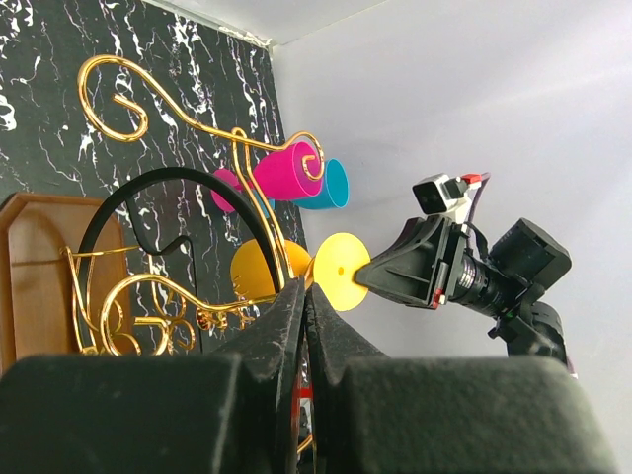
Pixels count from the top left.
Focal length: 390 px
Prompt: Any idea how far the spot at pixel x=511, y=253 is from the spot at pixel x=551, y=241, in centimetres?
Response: Roughly 4.5 cm in a straight line.

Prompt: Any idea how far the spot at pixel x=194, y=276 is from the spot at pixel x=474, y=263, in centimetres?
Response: Roughly 38.5 cm in a straight line.

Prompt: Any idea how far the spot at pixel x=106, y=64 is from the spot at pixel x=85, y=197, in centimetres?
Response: Roughly 18.3 cm in a straight line.

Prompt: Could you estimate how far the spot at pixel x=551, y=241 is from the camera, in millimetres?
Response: Somewhere near 425 mm.

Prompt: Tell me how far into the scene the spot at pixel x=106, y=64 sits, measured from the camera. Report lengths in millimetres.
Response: The camera is 497 mm from the spot at pixel x=106, y=64.

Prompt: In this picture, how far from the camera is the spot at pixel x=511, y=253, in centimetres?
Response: 43.1 cm or so.

